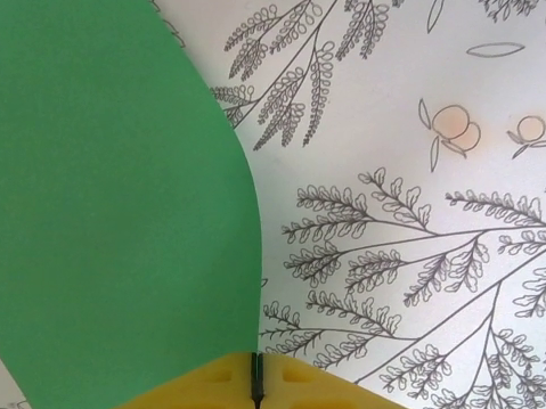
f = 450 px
1. What depth does the camera see the spot at pixel (181,360) at? (in cm)
12.8cm.
2. Estimate how far from the lens the spot at pixel (538,316) is. (in cm)
12.3cm.
3. Camera distance of the spot at pixel (454,158)? (in cm)
12.3cm.
